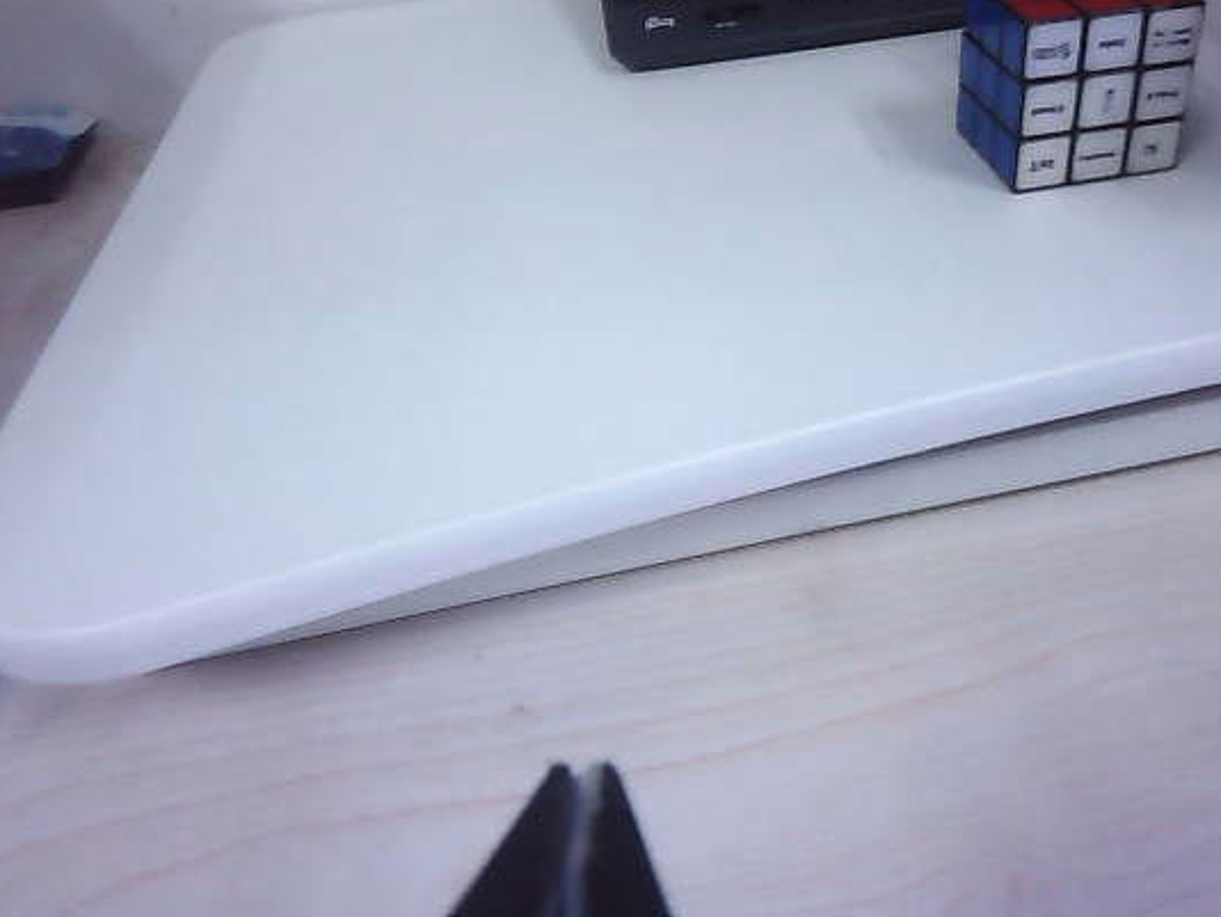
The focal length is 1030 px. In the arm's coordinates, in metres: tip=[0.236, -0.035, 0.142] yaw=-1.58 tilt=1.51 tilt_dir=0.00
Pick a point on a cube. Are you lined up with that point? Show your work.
Cube: at (1078, 76)
Going straight down, the gripper lands: below the picture
Gap right in the picture: about 0.127 m
Gap up in the picture: about 0.274 m
Picture right, in the arm's axes = (cos(yaw), sin(yaw)) = (cos(-1.58), sin(-1.58)) = (-0.009, -1.000)
Picture up, in the arm's axes = (-sin(yaw), cos(yaw)) = (1.000, -0.009)
Move = gap right * picture right + gap up * picture up = 0.127 * (-0.009, -1.000) + 0.274 * (1.000, -0.009) = (0.273, -0.129) m
New position = tip + move = (0.236, -0.035) + (0.273, -0.129) = (0.509, -0.164) m
Length of the move = sqrt(0.273^2 + (-0.129)^2) = 0.302 m
Lined up (within 0.02 m)? 0.302 >= 0.02, so no
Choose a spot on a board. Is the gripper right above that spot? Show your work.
Board: at (508, 321)
Going straight down, the gripper lands: below the picture
Gap right in the picture: about -0.057 m
Gap up in the picture: about 0.220 m
Picture right, in the arm's axes = (cos(yaw), sin(yaw)) = (cos(-1.58), sin(-1.58)) = (-0.009, -1.000)
Picture up, in the arm's axes = (-sin(yaw), cos(yaw)) = (1.000, -0.009)
Move = gap right * picture right + gap up * picture up = -0.057 * (-0.009, -1.000) + 0.220 * (1.000, -0.009) = (0.221, 0.055) m
New position = tip + move = (0.236, -0.035) + (0.221, 0.055) = (0.457, 0.020) m
Length of the move = sqrt(0.221^2 + 0.055^2) = 0.228 m
Lined up (within 0.02 m)? 0.228 >= 0.02, so no
